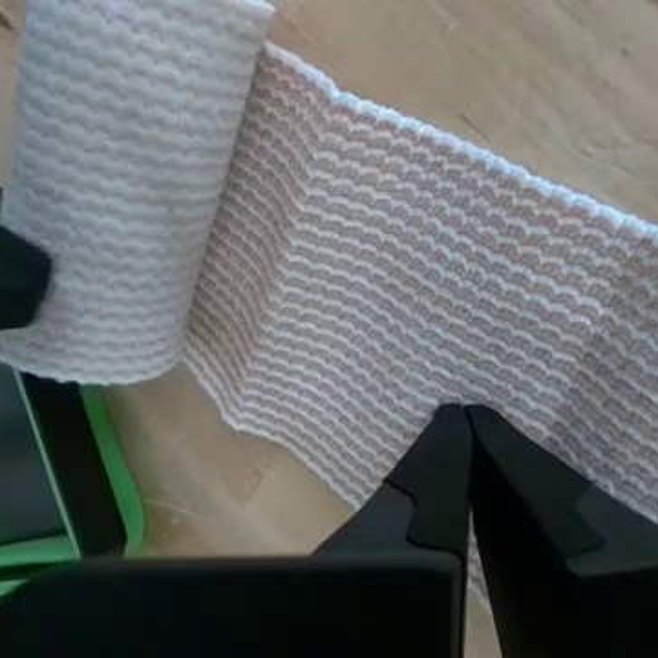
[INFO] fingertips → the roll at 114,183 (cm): 7
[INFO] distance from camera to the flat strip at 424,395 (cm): 10
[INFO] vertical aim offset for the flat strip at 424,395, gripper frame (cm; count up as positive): 1
